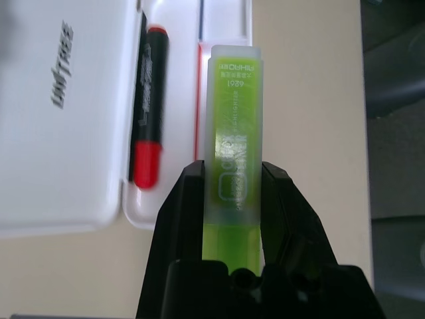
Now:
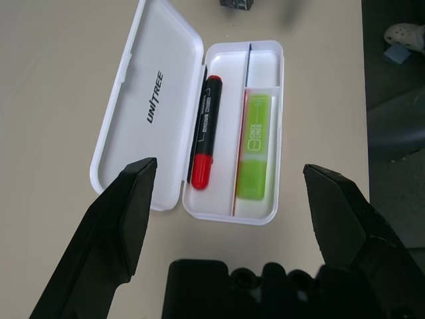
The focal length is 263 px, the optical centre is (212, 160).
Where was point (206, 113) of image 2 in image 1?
[148, 84]
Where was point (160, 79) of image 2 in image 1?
[66, 35]
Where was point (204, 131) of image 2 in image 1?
[146, 109]
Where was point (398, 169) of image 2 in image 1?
[377, 121]
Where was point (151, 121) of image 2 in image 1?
[59, 103]
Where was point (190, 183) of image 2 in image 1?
[132, 182]
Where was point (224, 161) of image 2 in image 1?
[177, 148]
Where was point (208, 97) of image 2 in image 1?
[149, 59]
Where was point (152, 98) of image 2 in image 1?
[57, 66]
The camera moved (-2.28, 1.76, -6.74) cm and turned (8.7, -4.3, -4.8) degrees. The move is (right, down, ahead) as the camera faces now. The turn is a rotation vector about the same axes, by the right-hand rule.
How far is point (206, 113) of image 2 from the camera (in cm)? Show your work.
In image 1: (148, 84)
Lens distortion: small
Without the rotation = (148, 84) rotated by (-8.7, 4.3, 4.8) degrees = (175, 122)
Parallax in x = 175 - 206 = -31 px
Pixels from centre = 175 - 212 = -37 px
Depth = (focal length × move right - pixels from centre × move ahead) / parallax = (263 × (-2.28) - (-37) × (-6.74)) / (-31) = (-599.64 - 249.38) / (-31) = -849.02 / (-31) = 27.4 cm
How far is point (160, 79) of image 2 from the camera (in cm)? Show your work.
In image 1: (66, 35)
Lens distortion: small
Without the rotation = (66, 35) rotated by (-8.7, 4.3, 4.8) degrees = (107, 75)
Parallax in x = 107 - 160 = -53 px
Pixels from centre = 107 - 212 = -105 px
Depth = (focal length × move right - pixels from centre × move ahead) / parallax = (263 × (-2.28) - (-105) × (-6.74)) / (-53) = (-599.64 - 707.7) / (-53) = -1307.34 / (-53) = 24.7 cm
